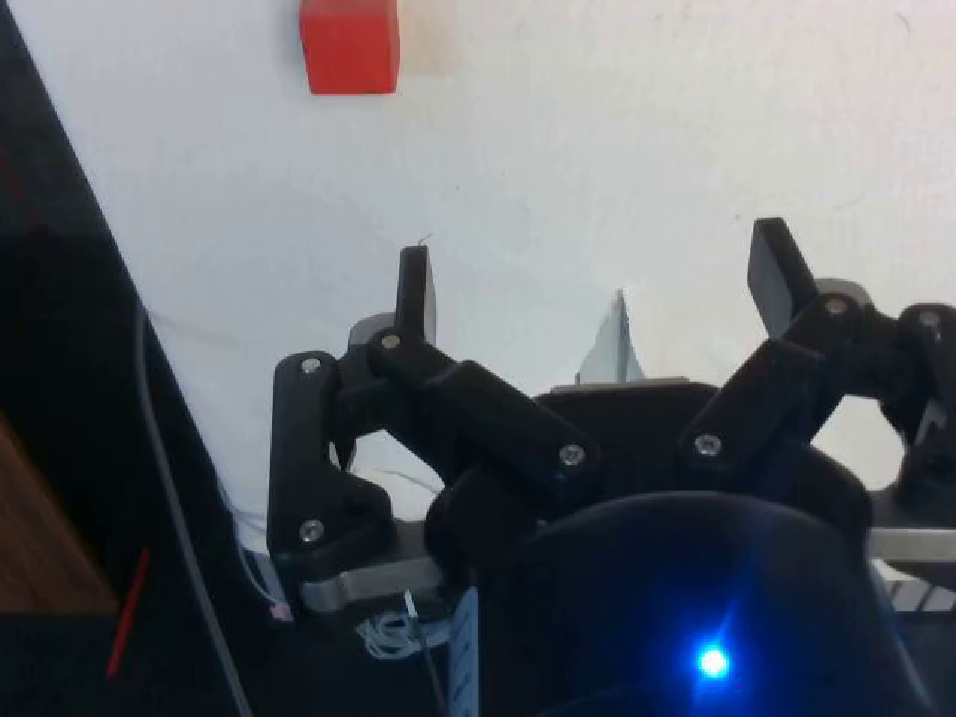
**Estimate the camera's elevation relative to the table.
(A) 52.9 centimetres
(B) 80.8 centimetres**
A

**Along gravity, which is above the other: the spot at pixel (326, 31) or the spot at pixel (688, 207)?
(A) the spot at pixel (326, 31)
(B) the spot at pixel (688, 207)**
A

